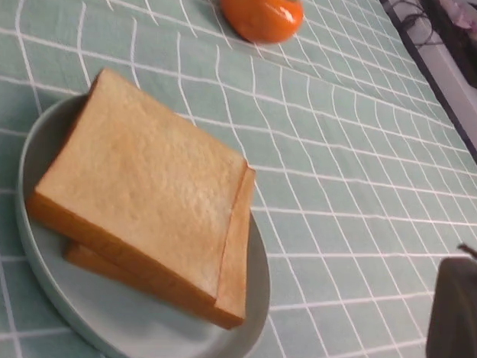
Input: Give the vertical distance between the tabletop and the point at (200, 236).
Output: 3.9 centimetres
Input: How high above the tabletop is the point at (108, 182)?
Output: 3.4 centimetres
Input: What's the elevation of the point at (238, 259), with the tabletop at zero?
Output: 3.3 centimetres
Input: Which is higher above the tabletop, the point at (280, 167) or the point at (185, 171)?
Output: the point at (185, 171)
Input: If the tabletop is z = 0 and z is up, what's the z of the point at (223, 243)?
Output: 4.1 centimetres
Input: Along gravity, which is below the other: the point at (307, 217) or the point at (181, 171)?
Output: the point at (307, 217)
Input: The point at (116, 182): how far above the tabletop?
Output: 3.4 centimetres
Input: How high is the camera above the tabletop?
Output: 28.8 centimetres
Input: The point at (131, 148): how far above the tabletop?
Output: 3.7 centimetres
